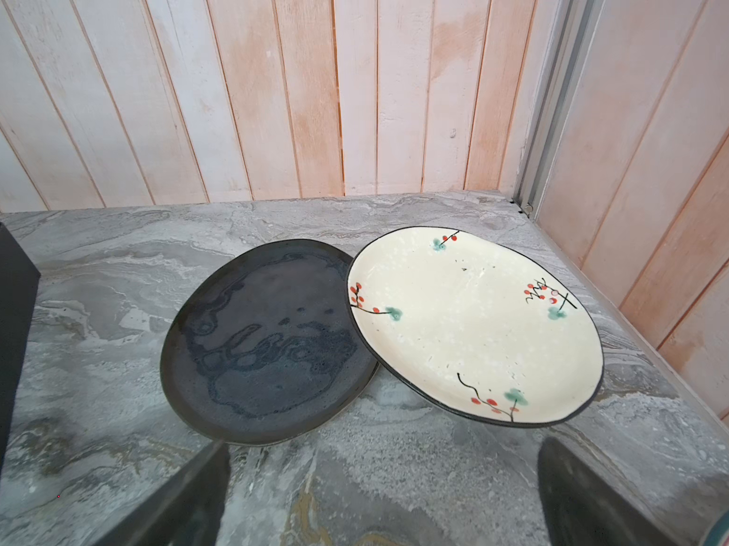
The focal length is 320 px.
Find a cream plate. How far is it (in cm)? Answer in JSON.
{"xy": [474, 325], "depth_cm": 25.7}
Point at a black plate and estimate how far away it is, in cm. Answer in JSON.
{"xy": [267, 361], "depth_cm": 23.7}
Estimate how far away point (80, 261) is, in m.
0.338
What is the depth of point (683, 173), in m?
0.278
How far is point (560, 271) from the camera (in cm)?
32.6
